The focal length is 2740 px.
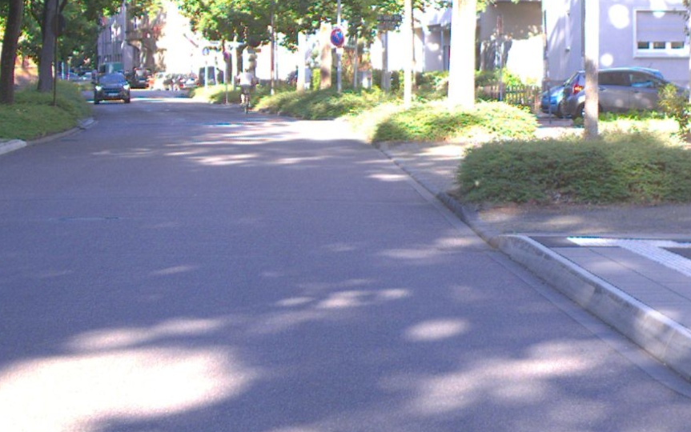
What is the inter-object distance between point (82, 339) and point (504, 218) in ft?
41.7

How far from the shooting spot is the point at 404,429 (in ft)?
37.8

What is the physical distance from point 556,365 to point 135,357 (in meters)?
2.16

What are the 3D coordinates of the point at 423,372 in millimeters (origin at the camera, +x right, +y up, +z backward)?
(387, -768, -13642)

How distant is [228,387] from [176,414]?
1.02 metres

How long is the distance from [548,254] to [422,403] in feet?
32.5

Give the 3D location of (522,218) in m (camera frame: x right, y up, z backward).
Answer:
(1.74, -0.02, -27.07)

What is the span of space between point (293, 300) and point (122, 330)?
95.9 inches

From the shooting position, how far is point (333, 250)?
22680 millimetres

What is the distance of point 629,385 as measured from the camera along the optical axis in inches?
520

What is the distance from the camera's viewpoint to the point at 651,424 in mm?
11856

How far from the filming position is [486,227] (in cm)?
2678

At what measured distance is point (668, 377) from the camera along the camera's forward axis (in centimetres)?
1364

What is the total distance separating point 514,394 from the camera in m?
12.8

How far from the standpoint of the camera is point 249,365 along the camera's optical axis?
13835 mm

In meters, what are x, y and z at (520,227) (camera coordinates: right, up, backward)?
(1.65, -0.11, -25.91)

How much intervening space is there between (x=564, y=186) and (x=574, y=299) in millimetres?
11092

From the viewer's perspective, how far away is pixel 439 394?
12734mm
